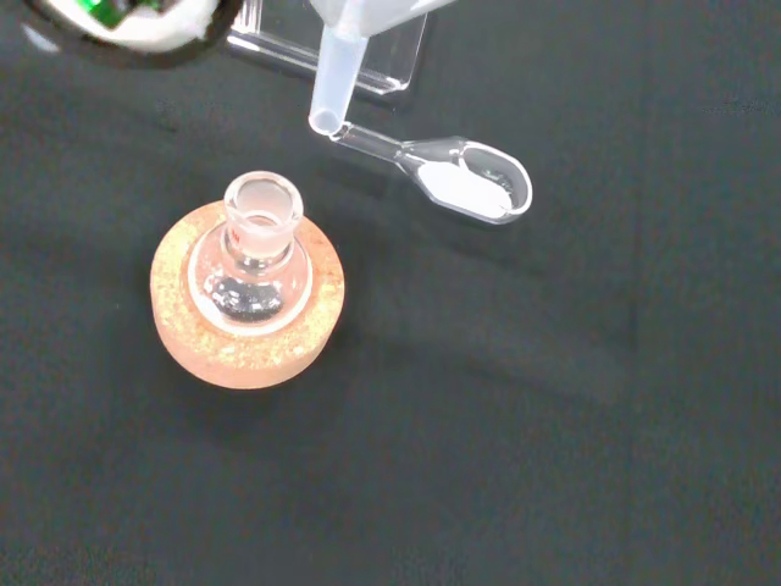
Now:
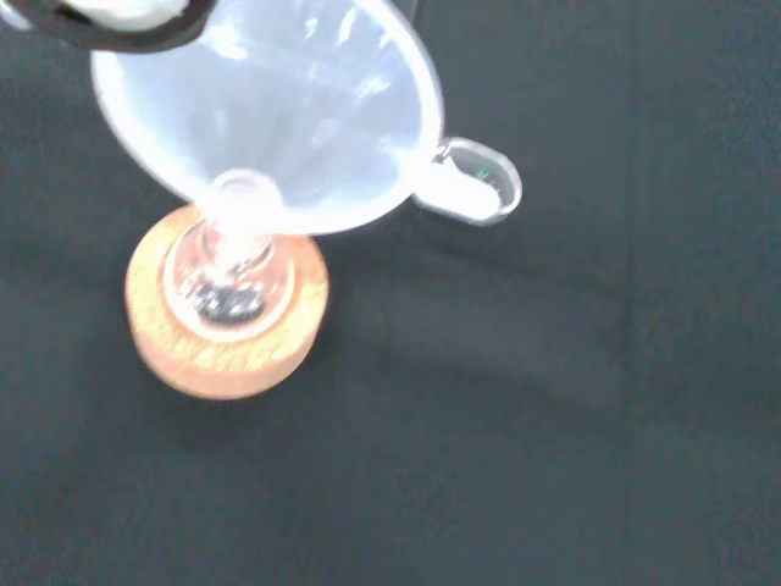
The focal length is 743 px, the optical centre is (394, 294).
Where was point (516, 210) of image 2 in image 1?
[528, 210]
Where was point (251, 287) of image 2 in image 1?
[272, 285]
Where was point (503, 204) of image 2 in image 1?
[515, 205]
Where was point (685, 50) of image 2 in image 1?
[696, 52]
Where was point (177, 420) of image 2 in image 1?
[197, 411]
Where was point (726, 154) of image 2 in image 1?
[734, 158]
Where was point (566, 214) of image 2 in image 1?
[576, 215]
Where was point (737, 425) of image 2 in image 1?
[736, 426]
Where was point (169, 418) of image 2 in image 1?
[189, 409]
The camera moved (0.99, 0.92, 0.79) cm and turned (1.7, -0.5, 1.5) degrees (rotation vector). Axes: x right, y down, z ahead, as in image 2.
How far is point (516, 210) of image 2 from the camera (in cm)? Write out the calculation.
In image 1: (528, 210)
Lens distortion: small
Corrected for the turn = (528, 210) rotated by (-1.7, 0.5, -1.5) degrees = (532, 229)
Shift in y = 229 − 210 = 19 px
Pixels from centre = 229 − 294 = -65 px
Depth = (focal length × move down − pixels from centre × move ahead) ÷ shift = (743 × 0.92 − (-65) × 0.79) ÷ 19 = (683.56 − (-51.35)) ÷ 19 = 734.91 ÷ 19 = 38.7 cm
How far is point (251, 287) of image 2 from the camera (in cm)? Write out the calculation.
In image 1: (272, 285)
Lens distortion: small
Corrected for the turn = (272, 285) rotated by (-1.7, 0.5, -1.5) degrees = (279, 310)
Shift in x = 279 − 251 = 28 px
Pixels from centre = 279 − 394 = -115 px
Depth = (focal length × move right − pixels from centre × move ahead) ÷ shift = (743 × 0.99 − (-115) × 0.79) ÷ 28 = (735.57 − (-90.85)) ÷ 28 = 826.42 ÷ 28 = 29.5 cm
